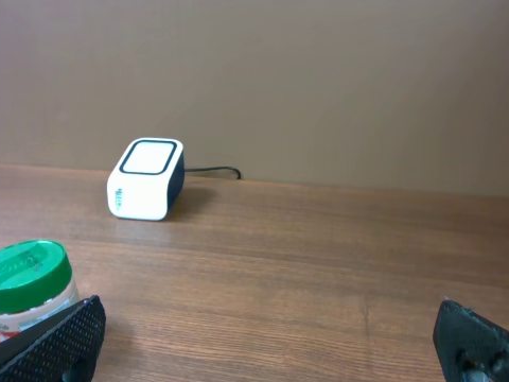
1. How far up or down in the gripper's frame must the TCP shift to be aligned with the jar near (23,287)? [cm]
9.8cm down
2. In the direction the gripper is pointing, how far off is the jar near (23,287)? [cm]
Approx. 12.5cm
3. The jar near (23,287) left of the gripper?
Yes
